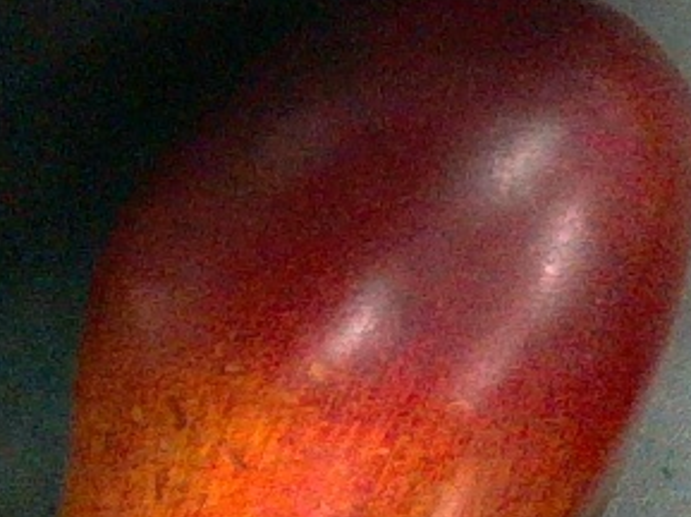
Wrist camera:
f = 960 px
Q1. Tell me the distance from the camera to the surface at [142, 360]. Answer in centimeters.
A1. About 9.6 cm.

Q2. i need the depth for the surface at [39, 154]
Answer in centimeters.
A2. About 14.4 cm.

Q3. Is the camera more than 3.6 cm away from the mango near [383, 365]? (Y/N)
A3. Y.

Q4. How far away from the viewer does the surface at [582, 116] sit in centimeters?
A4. About 9.3 cm.

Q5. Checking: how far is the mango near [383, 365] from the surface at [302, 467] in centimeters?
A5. About 1.3 cm.

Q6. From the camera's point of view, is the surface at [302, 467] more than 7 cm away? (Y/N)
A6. Y.

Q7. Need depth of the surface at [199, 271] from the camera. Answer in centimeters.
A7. About 9.3 cm.

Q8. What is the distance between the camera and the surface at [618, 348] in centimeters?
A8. About 9.6 cm.

